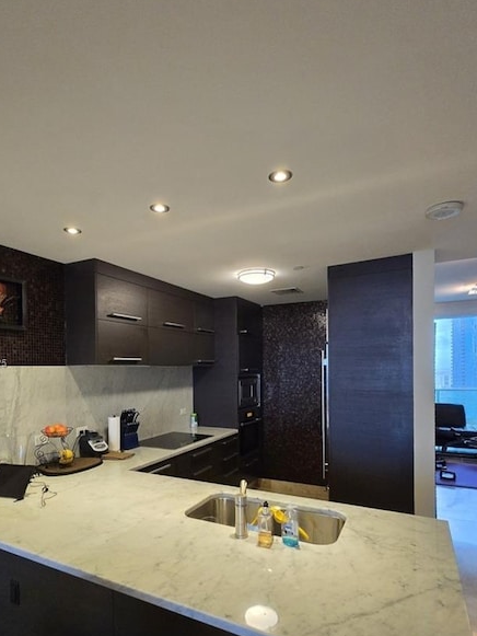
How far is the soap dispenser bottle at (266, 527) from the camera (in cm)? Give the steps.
Edge pixels: (265, 501), (265, 548)
Real span ≈ 19.2 cm
Span in pixels = 548 − 501 = 47 px
Focal length ≈ 360 px
Depth = focal length × real span / span in pixels = 360 × 19.2 / 47 = 147.1 cm
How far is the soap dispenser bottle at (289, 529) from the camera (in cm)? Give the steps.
Edge pixels: (289, 508), (290, 548)
Real span ≈ 16.3 cm
Span in pixels = √((290 − 289)² + (548 − 508)²) = 40 px
Depth = focal length × real span / span in pixels = 360 × 16.3 / 40 = 146.7 cm
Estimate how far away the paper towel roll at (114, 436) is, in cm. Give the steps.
Edge pixels: (114, 415), (114, 452)
Real span ≈ 31.0 cm
Span in pixels = 452 − 415 = 37 px
Depth = focal length × real span / span in pixels = 360 × 31.0 / 37 = 301.6 cm
